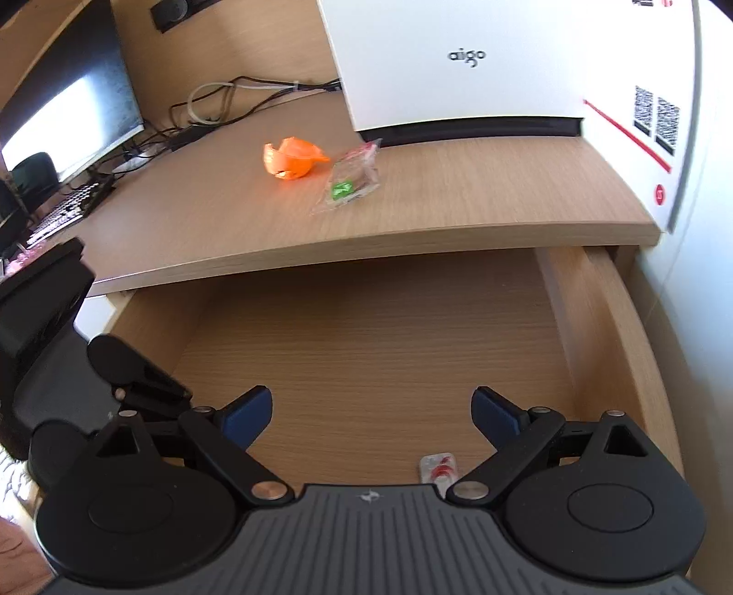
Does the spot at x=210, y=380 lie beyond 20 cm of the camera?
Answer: yes
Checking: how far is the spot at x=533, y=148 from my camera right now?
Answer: The image puts the spot at x=533, y=148 at a depth of 27.8 cm.
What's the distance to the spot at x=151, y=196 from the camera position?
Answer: The distance between the camera and the spot at x=151, y=196 comes out to 46.8 cm.
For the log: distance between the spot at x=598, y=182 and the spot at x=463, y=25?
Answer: As the crow flies, the spot at x=598, y=182 to the spot at x=463, y=25 is 16.6 cm.
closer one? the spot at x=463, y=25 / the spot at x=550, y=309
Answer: Of the two, the spot at x=463, y=25 and the spot at x=550, y=309, the one nearest the camera is the spot at x=463, y=25.
